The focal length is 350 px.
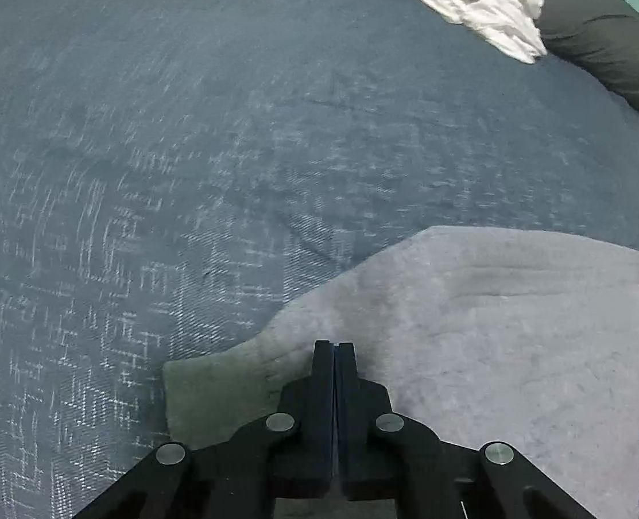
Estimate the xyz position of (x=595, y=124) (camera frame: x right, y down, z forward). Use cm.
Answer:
(48.6, -24.0, 45.0)

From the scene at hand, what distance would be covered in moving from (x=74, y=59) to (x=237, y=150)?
193mm

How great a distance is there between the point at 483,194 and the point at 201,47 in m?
0.260

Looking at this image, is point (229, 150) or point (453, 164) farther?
point (453, 164)

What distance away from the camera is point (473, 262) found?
0.587 feet

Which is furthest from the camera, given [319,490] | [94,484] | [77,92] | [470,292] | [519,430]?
[77,92]

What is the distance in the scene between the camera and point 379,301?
161 mm

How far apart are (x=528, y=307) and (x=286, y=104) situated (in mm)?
206

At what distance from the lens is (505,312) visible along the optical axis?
0.541ft

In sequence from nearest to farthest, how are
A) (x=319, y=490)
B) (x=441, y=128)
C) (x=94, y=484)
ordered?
(x=319, y=490), (x=94, y=484), (x=441, y=128)

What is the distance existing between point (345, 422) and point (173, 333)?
9.6cm

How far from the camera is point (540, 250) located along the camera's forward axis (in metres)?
0.197

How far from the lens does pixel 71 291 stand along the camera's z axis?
0.450 feet

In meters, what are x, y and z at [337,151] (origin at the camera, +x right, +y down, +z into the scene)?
(0.011, -0.070, 0.223)

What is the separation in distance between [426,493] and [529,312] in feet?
0.504

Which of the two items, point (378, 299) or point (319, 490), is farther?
point (378, 299)

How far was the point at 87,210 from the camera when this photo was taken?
0.518 feet

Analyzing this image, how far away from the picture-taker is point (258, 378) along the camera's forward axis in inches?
5.40

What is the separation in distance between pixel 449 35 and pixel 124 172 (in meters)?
0.460

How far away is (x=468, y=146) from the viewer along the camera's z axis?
10.63 inches

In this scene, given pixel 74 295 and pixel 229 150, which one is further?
pixel 229 150

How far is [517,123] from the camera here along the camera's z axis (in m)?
0.326

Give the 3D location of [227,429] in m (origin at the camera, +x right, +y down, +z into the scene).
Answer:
(-0.037, 0.067, 0.126)
